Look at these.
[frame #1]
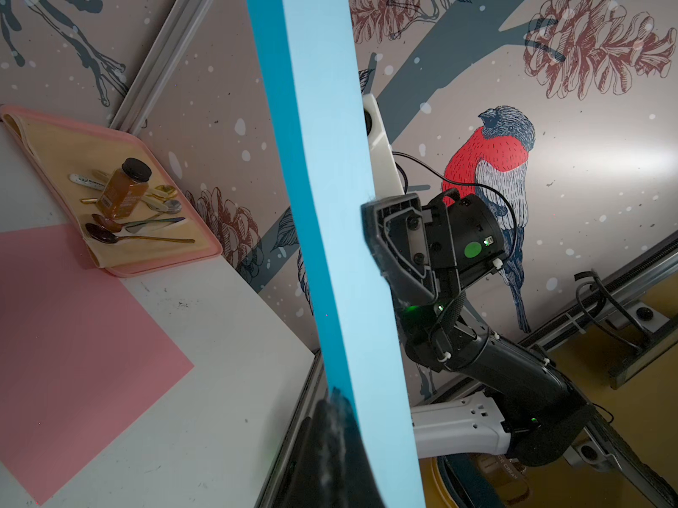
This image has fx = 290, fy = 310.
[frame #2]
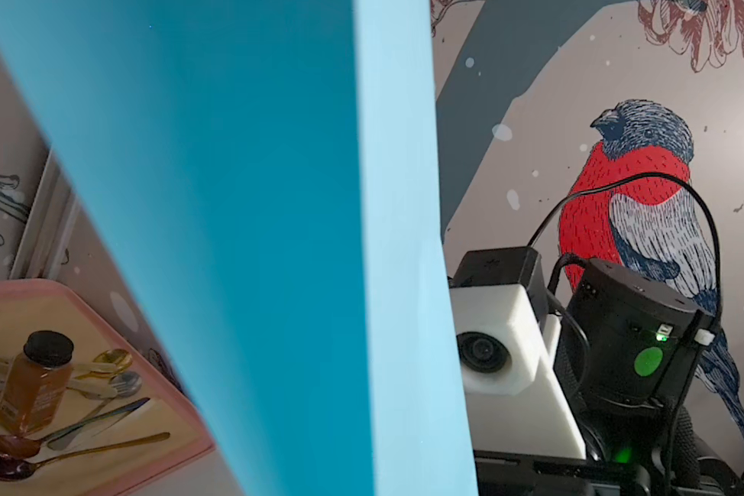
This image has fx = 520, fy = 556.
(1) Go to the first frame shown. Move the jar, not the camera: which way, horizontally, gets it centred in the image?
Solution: Right
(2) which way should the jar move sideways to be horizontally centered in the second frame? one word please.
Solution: Right
